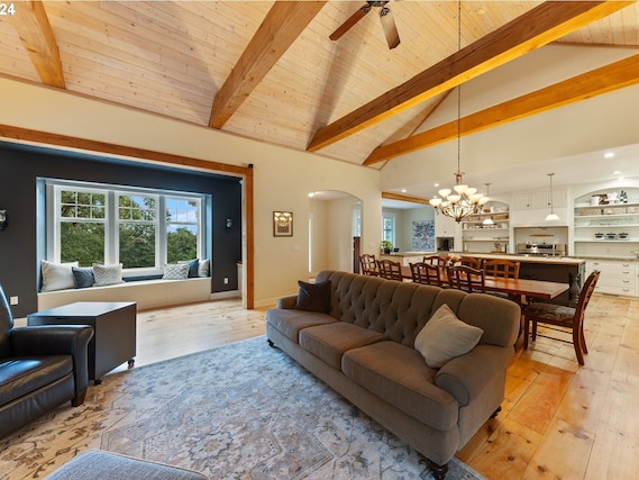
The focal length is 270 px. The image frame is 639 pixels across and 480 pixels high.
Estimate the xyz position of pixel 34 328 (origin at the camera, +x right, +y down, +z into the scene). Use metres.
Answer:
(-2.17, 0.67, 2.09)

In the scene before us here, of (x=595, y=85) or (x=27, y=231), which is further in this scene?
(x=27, y=231)

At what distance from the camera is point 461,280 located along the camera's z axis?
133 inches

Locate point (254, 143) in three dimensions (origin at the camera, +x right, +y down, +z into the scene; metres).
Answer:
(-1.21, -1.81, 5.07)

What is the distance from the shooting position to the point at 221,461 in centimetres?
161

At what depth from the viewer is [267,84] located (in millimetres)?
4227

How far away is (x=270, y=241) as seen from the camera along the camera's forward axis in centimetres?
532

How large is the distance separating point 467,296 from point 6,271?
610 cm

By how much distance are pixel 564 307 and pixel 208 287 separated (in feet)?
19.4

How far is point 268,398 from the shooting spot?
7.29 feet

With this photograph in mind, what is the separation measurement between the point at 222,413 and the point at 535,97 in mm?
5693

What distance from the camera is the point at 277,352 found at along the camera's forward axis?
10.2ft

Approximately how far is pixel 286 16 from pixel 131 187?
444 cm

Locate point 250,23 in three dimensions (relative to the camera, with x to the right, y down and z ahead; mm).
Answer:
(-820, -2612, 3264)

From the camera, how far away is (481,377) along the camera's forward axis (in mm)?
1536

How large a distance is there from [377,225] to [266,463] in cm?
608

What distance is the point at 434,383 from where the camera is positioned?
5.09ft

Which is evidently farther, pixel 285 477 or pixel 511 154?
pixel 511 154

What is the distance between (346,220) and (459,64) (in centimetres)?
583

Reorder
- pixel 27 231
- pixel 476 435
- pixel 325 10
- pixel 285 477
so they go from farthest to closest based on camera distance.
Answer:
pixel 27 231, pixel 325 10, pixel 476 435, pixel 285 477

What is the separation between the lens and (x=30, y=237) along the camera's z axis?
167 inches

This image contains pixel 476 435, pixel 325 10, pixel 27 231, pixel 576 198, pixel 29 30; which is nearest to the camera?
pixel 476 435

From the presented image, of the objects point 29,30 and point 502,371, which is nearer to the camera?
point 502,371
